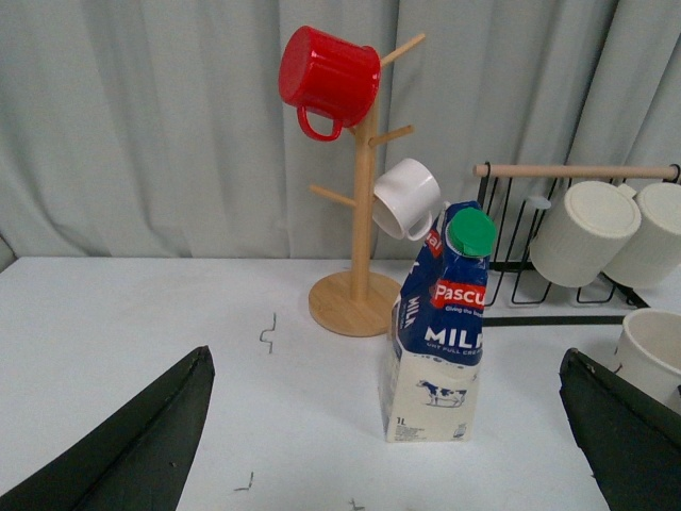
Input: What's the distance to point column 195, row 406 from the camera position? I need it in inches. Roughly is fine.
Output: It's 4in away.
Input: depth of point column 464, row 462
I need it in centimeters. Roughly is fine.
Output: Close to 36cm.
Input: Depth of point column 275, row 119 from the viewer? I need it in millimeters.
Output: It's roughly 506mm from the lens.
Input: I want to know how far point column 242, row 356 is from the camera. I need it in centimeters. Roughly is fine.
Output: Close to 47cm.
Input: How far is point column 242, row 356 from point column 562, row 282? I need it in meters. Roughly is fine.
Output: Somewhere around 0.37m.
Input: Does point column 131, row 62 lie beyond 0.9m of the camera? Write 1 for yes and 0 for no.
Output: 0
